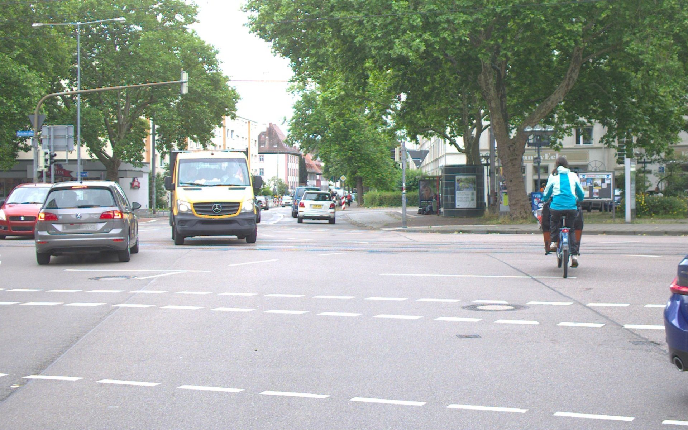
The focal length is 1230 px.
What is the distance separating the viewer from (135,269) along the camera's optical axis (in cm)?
2171

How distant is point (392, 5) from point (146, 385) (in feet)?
121

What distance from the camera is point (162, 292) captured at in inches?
677

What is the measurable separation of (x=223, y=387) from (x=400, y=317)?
4717 millimetres

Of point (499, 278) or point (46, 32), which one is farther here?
point (46, 32)

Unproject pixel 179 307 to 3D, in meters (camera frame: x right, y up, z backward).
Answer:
(-1.97, -1.18, -14.93)

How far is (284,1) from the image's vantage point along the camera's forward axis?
47.9 metres

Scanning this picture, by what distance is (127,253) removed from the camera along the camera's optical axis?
23.4 meters

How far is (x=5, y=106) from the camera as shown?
65929mm

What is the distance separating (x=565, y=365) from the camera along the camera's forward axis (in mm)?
10400

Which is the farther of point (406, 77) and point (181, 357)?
point (406, 77)

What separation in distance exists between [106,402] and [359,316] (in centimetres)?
551

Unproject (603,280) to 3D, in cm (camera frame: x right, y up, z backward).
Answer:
(384, -101, -1805)

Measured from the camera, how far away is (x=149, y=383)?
9.55 metres

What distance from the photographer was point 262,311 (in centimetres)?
1458

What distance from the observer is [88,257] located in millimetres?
25231

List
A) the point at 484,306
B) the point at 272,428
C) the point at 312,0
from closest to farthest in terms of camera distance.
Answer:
the point at 272,428 < the point at 484,306 < the point at 312,0

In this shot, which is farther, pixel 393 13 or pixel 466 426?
pixel 393 13

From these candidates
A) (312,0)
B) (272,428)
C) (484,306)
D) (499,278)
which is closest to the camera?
(272,428)

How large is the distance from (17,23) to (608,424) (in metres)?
65.3

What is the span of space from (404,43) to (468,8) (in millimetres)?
2786

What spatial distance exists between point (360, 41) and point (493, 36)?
5589 millimetres

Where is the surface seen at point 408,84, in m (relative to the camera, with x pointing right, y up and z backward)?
(3.55, 6.63, -65.00)
